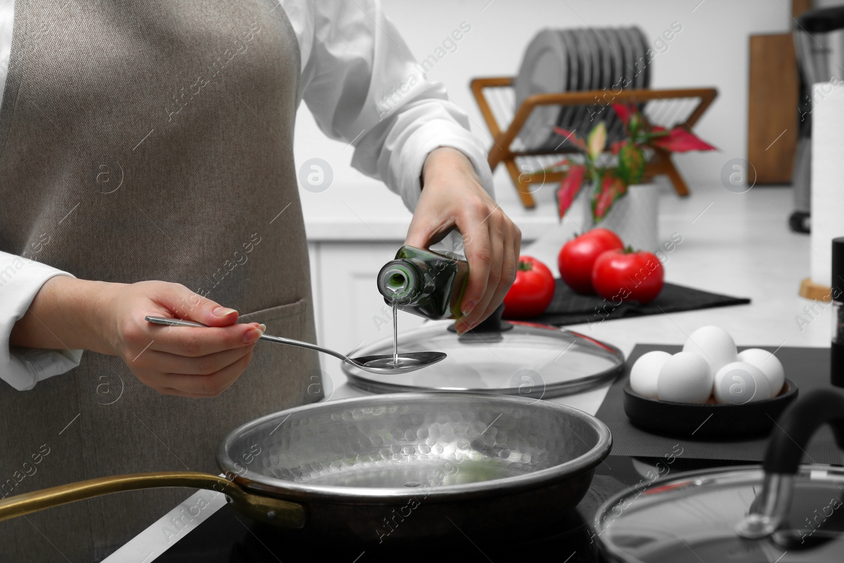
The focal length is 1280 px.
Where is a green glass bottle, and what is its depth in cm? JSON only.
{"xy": [424, 283], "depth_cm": 89.2}
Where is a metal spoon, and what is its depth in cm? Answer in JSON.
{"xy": [362, 361], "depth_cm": 95.3}
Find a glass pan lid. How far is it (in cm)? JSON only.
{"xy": [497, 362], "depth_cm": 109.1}
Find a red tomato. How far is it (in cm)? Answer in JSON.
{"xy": [628, 276], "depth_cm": 141.6}
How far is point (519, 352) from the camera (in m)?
1.111
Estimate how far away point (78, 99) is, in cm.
99.9
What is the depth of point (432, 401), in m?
0.890
